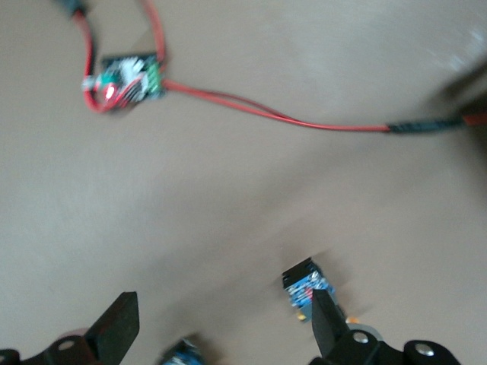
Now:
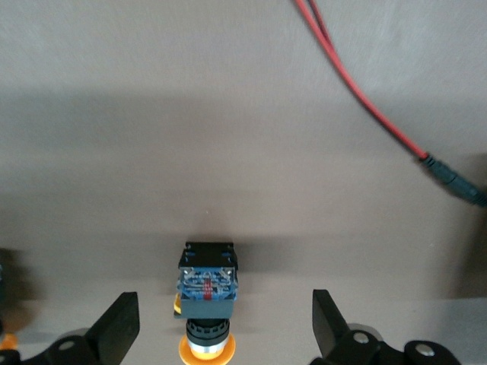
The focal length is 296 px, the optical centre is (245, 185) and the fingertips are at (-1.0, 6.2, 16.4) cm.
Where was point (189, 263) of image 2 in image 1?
[288, 284]
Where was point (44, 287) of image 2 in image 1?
[224, 347]
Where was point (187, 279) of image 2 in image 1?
[293, 294]
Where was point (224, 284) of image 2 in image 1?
[318, 285]
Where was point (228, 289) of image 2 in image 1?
[322, 286]
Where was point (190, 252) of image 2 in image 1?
[287, 277]
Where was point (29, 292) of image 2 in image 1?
[217, 354]
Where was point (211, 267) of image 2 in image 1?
[303, 278]
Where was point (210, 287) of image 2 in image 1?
[310, 292]
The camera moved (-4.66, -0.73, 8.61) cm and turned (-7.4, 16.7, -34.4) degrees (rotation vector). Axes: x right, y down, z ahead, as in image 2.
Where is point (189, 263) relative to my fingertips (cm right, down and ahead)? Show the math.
Match in image 1: (288, 284)
Lens distortion: small
With the camera's turn undone = (288, 284) rotated by (7.4, -16.7, 34.4) degrees = (154, 229)
Disparity in x = 154 − 189 = -35 px
Pixels from centre = 154 − 245 = -91 px
Depth = (focal length × move right − pixels from centre × move ahead) / disparity = (296 × (-4.66) − (-91) × 8.61) / (-35) = (-1379.36 − (-783.51)) / (-35) = -595.85 / (-35) = 17.0 cm
Right of the camera = (x − centre x) × depth / focal length = (189 − 245) × 17.0 / 296 = -3.2 cm
Down from the camera = (y − centre y) × depth / focal length = (263 − 185) × 17.0 / 296 = 4.5 cm
Offset = (right, down, depth) − fingertips = (-3.2, 4.5, 17.0) − (-1.0, 6.2, 16.4) = (-2.2, -1.7, 0.6) cm
Is that point where the fingertips would close? maybe
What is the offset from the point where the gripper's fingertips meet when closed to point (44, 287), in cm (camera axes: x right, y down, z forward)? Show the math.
Match in image 1: (224, 347)
Lens distortion: small
With the camera's turn undone = (224, 347) rotated by (7.4, -16.7, 34.4) degrees = (57, 249)
Disparity in y = 249 − 287 = -38 px
Pixels from centre = 249 − 185 = 64 px
Depth = (focal length × move down − pixels from centre × move ahead) / disparity = (296 × (-0.73) − 64 × 8.61) / (-38) = (-216.08 − 551.04) / (-38) = -767.12 / (-38) = 20.2 cm
Right of the camera ≈ -13.9 cm
Down from the camera ≈ 7.1 cm
Offset = (right, down, depth) − fingertips = (-13.9, 7.1, 20.2) − (-1.0, 6.2, 16.4) = (-12.9, 0.9, 3.8) cm
Is that point where the fingertips would close? no
